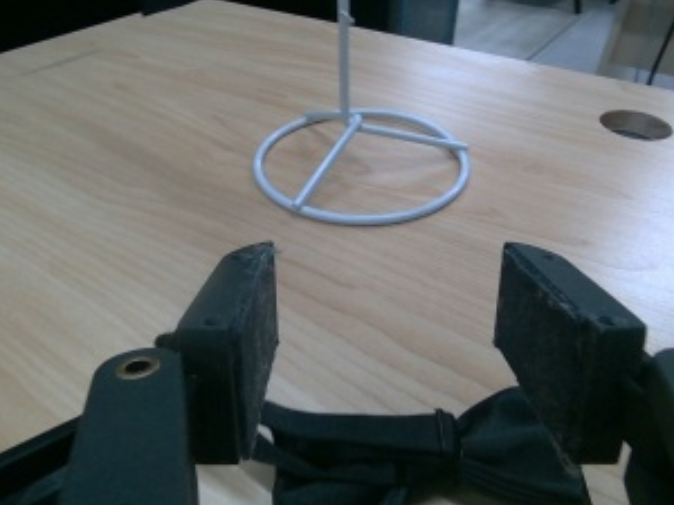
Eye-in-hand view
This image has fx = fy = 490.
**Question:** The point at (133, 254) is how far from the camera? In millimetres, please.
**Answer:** 253 mm

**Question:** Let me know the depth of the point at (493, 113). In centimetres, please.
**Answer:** 36.9 cm

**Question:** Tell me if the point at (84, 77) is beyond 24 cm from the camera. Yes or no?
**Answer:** Yes

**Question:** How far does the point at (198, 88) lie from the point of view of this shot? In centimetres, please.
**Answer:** 41.2 cm

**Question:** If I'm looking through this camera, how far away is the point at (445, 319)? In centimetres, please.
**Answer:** 21.5 cm

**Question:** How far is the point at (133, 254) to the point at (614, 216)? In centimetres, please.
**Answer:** 26.0 cm

